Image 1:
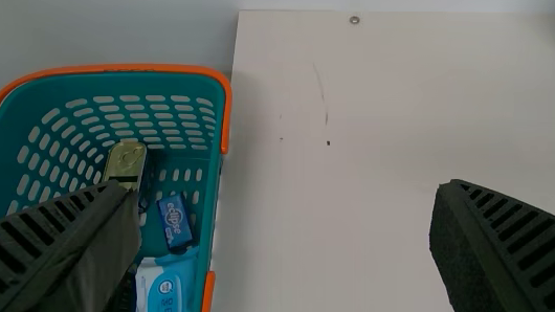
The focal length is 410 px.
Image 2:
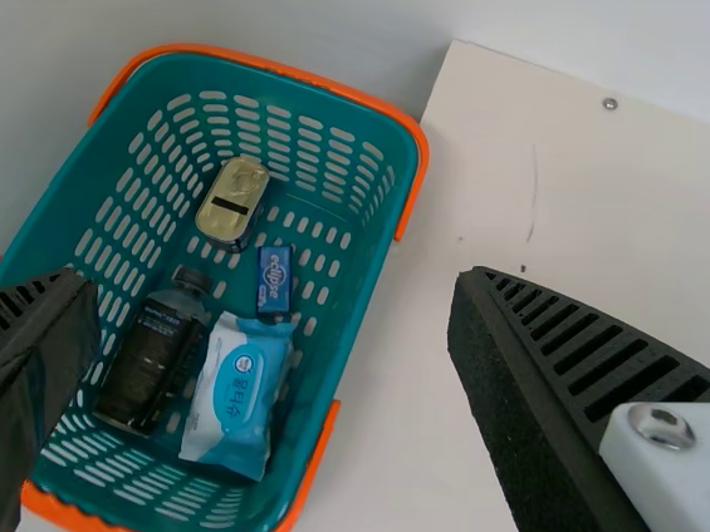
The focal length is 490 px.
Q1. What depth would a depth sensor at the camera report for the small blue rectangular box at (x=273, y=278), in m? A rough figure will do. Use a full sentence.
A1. Measured from the camera, the small blue rectangular box at (x=273, y=278) is 0.53 m away.

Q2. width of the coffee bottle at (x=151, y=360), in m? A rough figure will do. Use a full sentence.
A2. The breadth of the coffee bottle at (x=151, y=360) is about 0.08 m.

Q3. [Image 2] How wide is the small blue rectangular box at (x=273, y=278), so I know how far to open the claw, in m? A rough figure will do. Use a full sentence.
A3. Side to side, the width of the small blue rectangular box at (x=273, y=278) is about 0.04 m.

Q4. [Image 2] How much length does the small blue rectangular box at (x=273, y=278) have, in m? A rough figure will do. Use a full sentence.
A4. In the real world, the longest dimension of the small blue rectangular box at (x=273, y=278) is about 0.08 m.

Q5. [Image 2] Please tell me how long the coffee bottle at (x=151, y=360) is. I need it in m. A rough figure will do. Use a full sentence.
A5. Physically, the coffee bottle at (x=151, y=360) is about 0.16 m in length.

